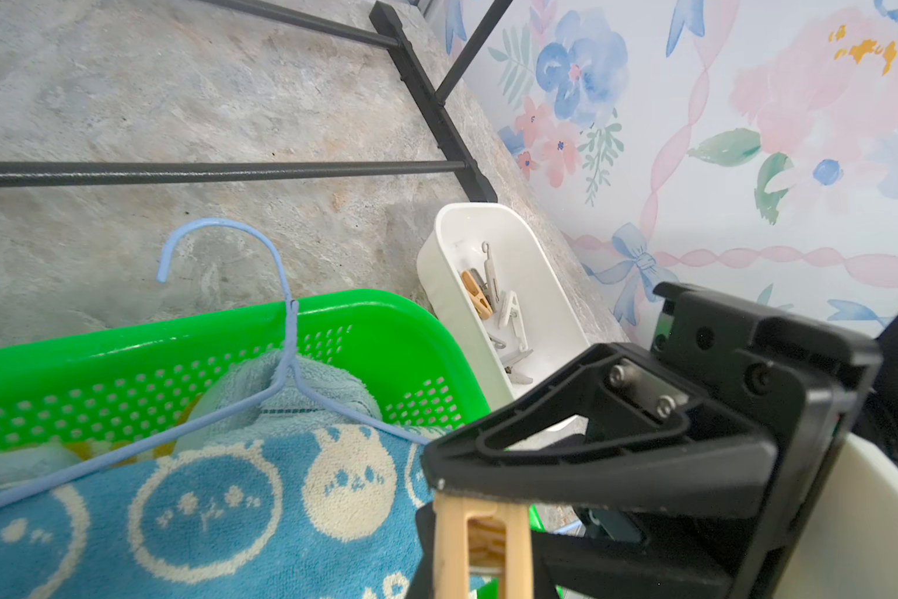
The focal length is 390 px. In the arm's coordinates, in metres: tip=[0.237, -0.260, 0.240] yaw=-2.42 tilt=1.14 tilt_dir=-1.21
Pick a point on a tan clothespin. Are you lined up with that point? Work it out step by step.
Tan clothespin: pixel (447, 594)
Where the gripper would land if lowered straight down: (335, 584)
Gap right in the image ≈ -0.022 m (measured in the arm's xy plane; from this camera angle, the point appears right of the landing spot)
Gap up in the image ≈ -0.006 m
Image right, in the arm's axes = (cos(yaw), sin(yaw)) = (cos(-2.42), sin(-2.42)) = (-0.751, -0.661)
Image up, in the arm's axes = (-sin(yaw), cos(yaw)) = (0.661, -0.751)
Move = gap right × image right + gap up × image up = -0.022 × (-0.751, -0.661) + (-0.006) × (0.661, -0.751) = (0.013, 0.019) m
Goal = tip + move = (0.237, -0.260) + (0.013, 0.019) = (0.250, -0.241) m
Distance to move = √(0.013² + 0.019²) = 0.023 m
Lined up (within 0.02 m)? 0.023 ≥ 0.02, so no
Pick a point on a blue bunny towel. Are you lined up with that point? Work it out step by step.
Blue bunny towel: pixel (184, 536)
Where the gripper would land if lowered straight down: (335, 584)
Gap right in the image ≈ -0.059 m
Gap up in the image ≈ 0.013 m
Image right, in the arm's axes = (cos(yaw), sin(yaw)) = (cos(-2.42), sin(-2.42)) = (-0.751, -0.661)
Image up, in the arm's axes = (-sin(yaw), cos(yaw)) = (0.661, -0.751)
Move = gap right × image right + gap up × image up = -0.059 × (-0.751, -0.661) + 0.013 × (0.661, -0.751) = (0.053, 0.029) m
Goal = tip + move = (0.237, -0.260) + (0.053, 0.029) = (0.290, -0.231) m
Distance to move = √(0.053² + 0.029²) = 0.060 m
Lined up (within 0.02 m)? 0.060 ≥ 0.02, so no
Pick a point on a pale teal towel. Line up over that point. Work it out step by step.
Pale teal towel: pixel (304, 384)
Where the gripper would land if lowered straight down: (335, 584)
Gap right in the image ≈ -0.030 m
Gap up in the image ≈ 0.085 m
Image right, in the arm's axes = (cos(yaw), sin(yaw)) = (cos(-2.42), sin(-2.42)) = (-0.751, -0.661)
Image up, in the arm's axes = (-sin(yaw), cos(yaw)) = (0.661, -0.751)
Move = gap right × image right + gap up × image up = -0.030 × (-0.751, -0.661) + 0.085 × (0.661, -0.751) = (0.079, -0.044) m
Goal = tip + move = (0.237, -0.260) + (0.079, -0.044) = (0.316, -0.304) m
Distance to move = √(0.079² + (-0.044)²) = 0.090 m
Lined up before moving (within 0.02 m)? 0.090 ≥ 0.02, so no
